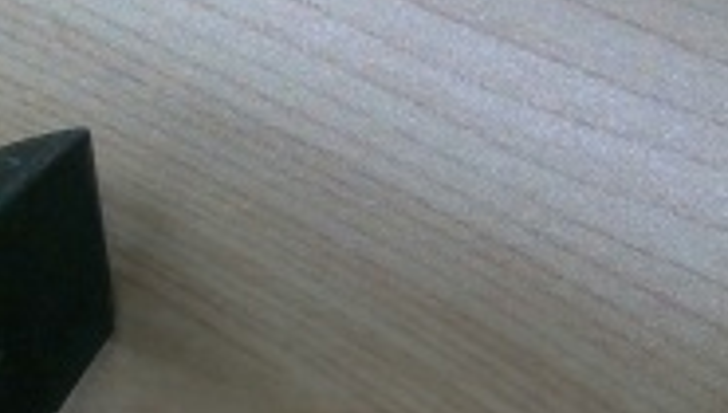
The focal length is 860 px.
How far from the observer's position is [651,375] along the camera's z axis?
95 millimetres

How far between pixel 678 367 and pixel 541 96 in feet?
0.11

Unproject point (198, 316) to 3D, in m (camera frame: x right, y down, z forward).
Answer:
(-0.018, 0.012, 0.101)

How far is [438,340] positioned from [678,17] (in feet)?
0.15

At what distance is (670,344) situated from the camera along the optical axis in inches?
3.73

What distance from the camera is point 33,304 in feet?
0.25

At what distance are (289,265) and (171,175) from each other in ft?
0.06

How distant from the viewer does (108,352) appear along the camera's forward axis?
0.333ft

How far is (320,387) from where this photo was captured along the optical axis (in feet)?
0.32

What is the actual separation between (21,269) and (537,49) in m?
0.06

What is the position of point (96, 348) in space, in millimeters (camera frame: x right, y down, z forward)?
(-28, 15, 96)

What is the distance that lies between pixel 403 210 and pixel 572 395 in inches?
1.09

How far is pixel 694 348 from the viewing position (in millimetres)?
94

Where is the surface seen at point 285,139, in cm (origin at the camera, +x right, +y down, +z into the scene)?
(-0.9, -0.8, 10.1)

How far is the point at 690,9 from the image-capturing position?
97mm

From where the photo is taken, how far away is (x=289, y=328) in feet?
0.33

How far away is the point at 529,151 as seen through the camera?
0.10 metres
